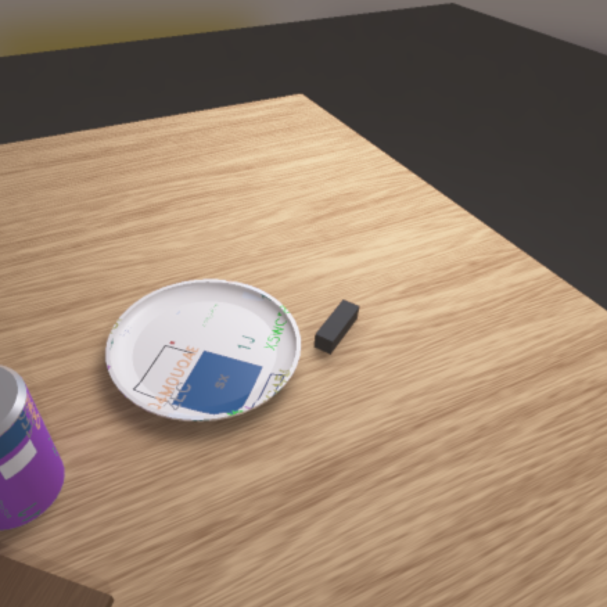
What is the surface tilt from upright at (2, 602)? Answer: 90°
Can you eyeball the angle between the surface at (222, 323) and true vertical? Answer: 90°
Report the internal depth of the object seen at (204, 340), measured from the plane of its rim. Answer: 12 mm
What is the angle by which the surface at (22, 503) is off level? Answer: 90°
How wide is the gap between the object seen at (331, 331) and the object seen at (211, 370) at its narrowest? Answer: 15 mm
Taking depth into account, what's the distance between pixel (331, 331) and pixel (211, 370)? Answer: 125 mm
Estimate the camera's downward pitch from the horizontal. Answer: 41°
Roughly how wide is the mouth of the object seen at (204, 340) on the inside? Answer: 182 mm
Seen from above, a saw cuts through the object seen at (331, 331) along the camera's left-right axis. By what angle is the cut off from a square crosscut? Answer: 26°
